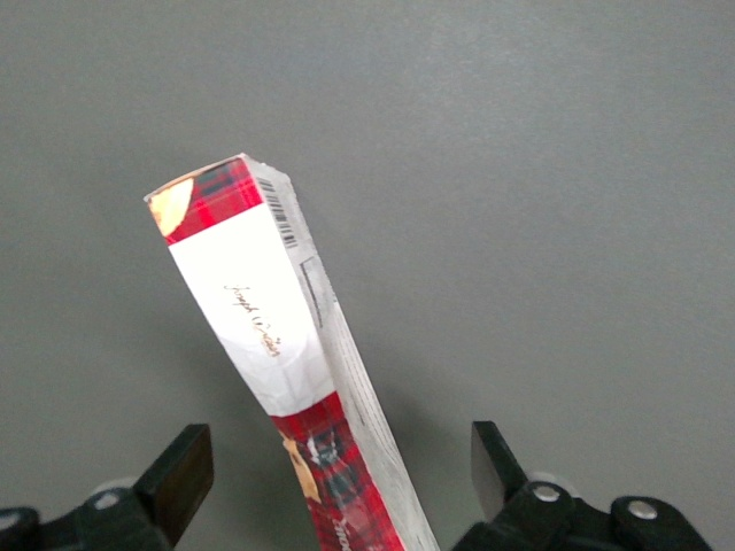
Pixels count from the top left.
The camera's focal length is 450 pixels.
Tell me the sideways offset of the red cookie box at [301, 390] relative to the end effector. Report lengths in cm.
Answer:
About 1.3 cm left, I think.
